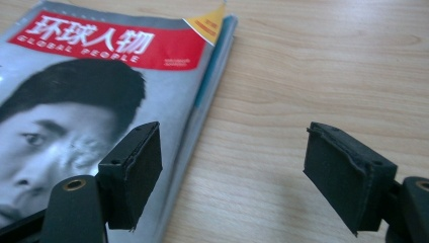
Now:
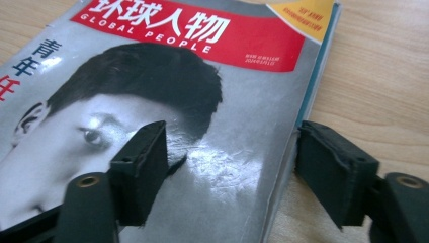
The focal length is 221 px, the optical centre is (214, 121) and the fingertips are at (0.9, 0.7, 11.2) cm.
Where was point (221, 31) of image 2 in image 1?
[146, 44]
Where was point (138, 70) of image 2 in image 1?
[75, 81]
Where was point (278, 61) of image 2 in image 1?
[187, 62]
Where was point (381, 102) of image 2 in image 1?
[270, 86]
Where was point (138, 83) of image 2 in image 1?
[75, 92]
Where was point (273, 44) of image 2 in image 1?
[185, 49]
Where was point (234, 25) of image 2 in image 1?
[157, 38]
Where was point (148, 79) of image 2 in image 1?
[84, 88]
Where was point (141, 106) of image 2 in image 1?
[78, 110]
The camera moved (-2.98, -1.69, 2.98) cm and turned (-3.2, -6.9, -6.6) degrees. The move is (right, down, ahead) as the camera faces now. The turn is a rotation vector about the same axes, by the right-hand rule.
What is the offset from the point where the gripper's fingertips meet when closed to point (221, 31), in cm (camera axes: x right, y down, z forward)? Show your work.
Match in image 1: (146, 44)
Lens distortion: small
Without the rotation = (146, 44) rotated by (3.2, 6.9, 6.6) degrees = (183, 26)
Disparity in x = 183 - 221 = -38 px
Pixels from centre = 183 - 214 = -31 px
Depth = (focal length * move right - pixels from centre * move ahead) / disparity = (221 * (-2.98) - (-31) * 2.98) / (-38) = (-658.58 - (-92.38)) / (-38) = -566.2 / (-38) = 14.9 cm
Right of the camera = (x - centre x) * depth / focal length = (221 - 214) * 14.9 / 221 = 0.5 cm
Down from the camera = (y - centre y) * depth / focal length = (31 - 121) * 14.9 / 221 = -6.1 cm
From the fingertips = (right, down, depth) - fingertips = (0.5, -6.1, 14.9) - (0.9, 0.7, 11.2) = (-0.4, -6.8, 3.7) cm
If I closed now, would that point be between the fingertips? no
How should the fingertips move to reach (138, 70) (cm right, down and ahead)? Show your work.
Match in image 1: (75, 81)
Lens distortion: small
Without the rotation = (75, 81) rotated by (3.2, 6.9, 6.6) degrees = (114, 58)
Disparity in x = 114 - 138 = -24 px
Pixels from centre = 114 - 214 = -100 px
Depth = (focal length * move right - pixels from centre * move ahead) / disparity = (221 * (-2.98) - (-100) * 2.98) / (-24) = (-658.58 - (-298)) / (-24) = -360.58 / (-24) = 15.0 cm
Right of the camera = (x - centre x) * depth / focal length = (138 - 214) * 15.0 / 221 = -5.2 cm
Down from the camera = (y - centre y) * depth / focal length = (70 - 121) * 15.0 / 221 = -3.5 cm
From the fingertips = (right, down, depth) - fingertips = (-5.2, -3.5, 15.0) - (0.9, 0.7, 11.2) = (-6.1, -4.2, 3.8) cm
If I closed now, would that point be between the fingertips? no
